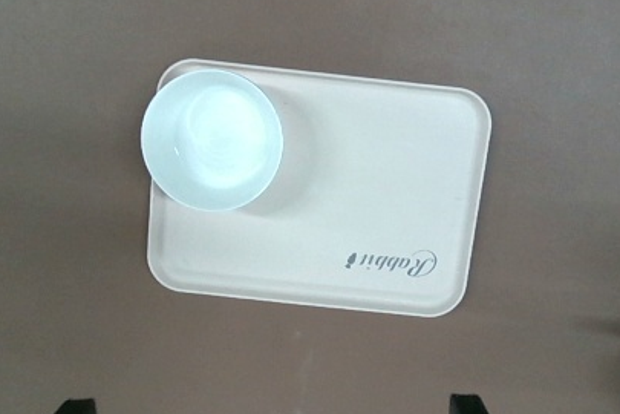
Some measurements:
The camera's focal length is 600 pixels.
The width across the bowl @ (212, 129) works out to 11.9cm.
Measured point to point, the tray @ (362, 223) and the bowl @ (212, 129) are 16.5cm apart.
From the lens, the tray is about 56.7cm away.
